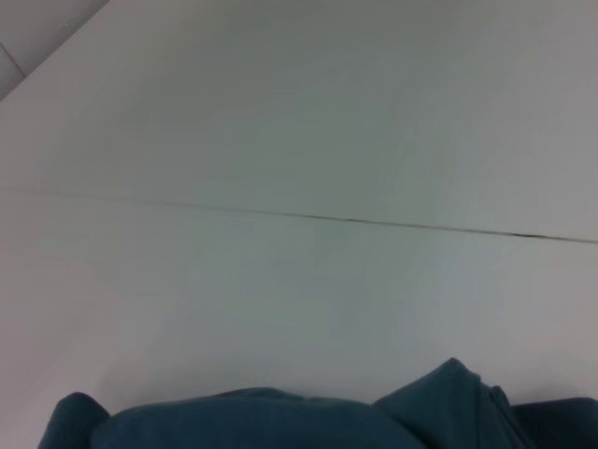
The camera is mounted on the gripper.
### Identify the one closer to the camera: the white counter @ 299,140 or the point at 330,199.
The point at 330,199

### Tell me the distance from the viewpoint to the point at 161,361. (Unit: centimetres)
35.4 cm

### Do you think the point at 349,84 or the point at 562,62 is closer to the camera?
The point at 562,62

